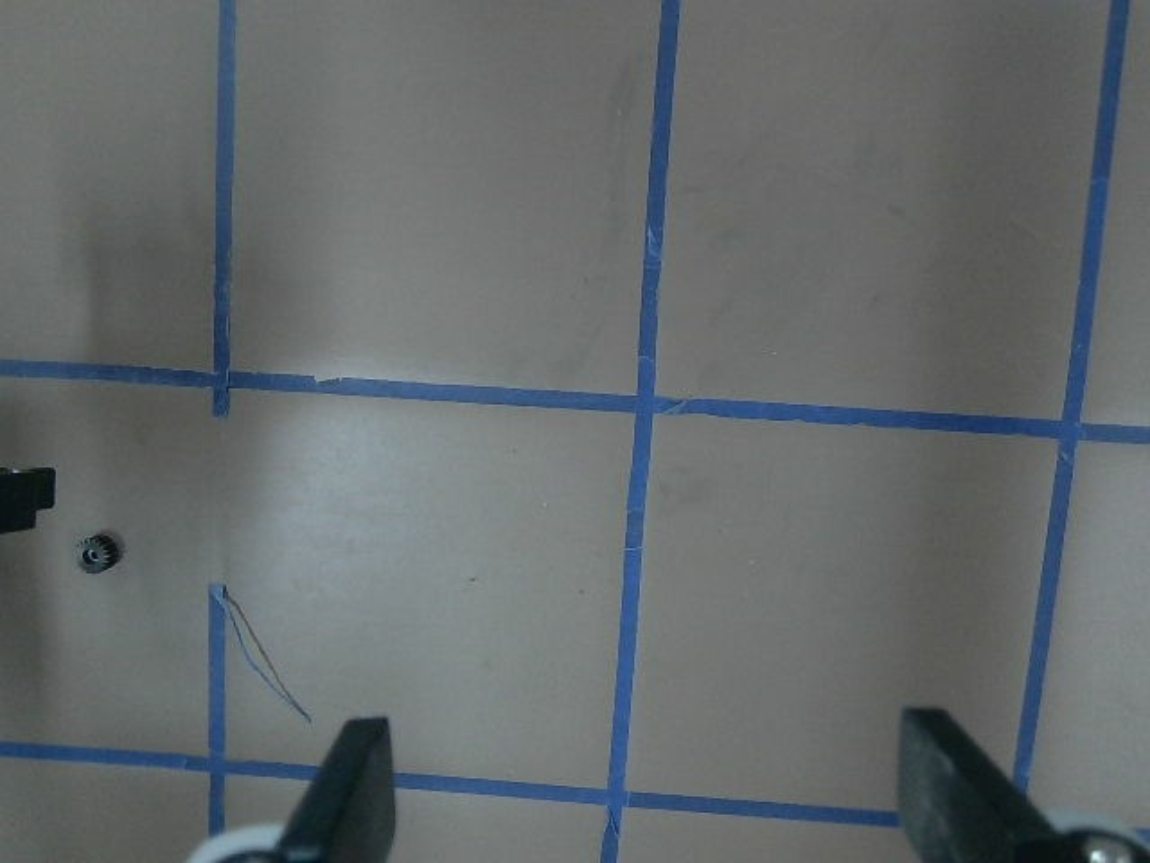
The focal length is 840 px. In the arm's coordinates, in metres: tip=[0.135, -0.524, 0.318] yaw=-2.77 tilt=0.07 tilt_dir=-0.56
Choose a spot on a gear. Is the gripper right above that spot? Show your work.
Gear: at (97, 552)
Going straight down, the gripper lands at: (626, 502)
Gap right in the image ≈ -0.312 m
Gap up in the image ≈ -0.025 m
Image right, in the arm's axes = (cos(yaw), sin(yaw)) = (cos(-2.77), sin(-2.77)) = (-0.932, -0.363)
Image up, in the arm's axes = (-sin(yaw), cos(yaw)) = (0.363, -0.932)
Move = gap right × image right + gap up × image up = -0.312 × (-0.932, -0.363) + (-0.025) × (0.363, -0.932) = (0.282, 0.137) m
Target = tip + move = (0.135, -0.524) + (0.282, 0.137) = (0.417, -0.387) m
Distance to move = √(0.282² + 0.137²) = 0.314 m
Lined up (within 0.02 m)? 0.314 ≥ 0.02, so no
